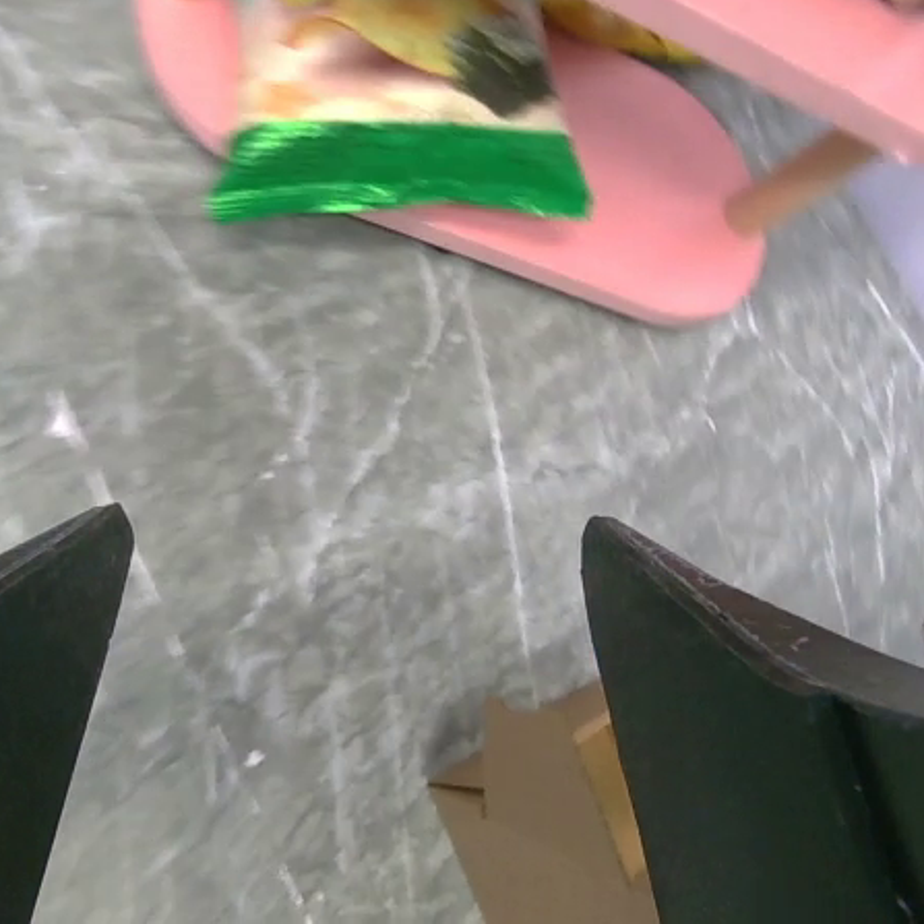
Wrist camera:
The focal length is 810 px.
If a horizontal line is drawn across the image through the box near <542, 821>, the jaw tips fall above it.
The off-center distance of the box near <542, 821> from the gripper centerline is 6 cm right.
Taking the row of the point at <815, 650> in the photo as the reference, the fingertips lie above it.
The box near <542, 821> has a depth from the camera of 28 cm.
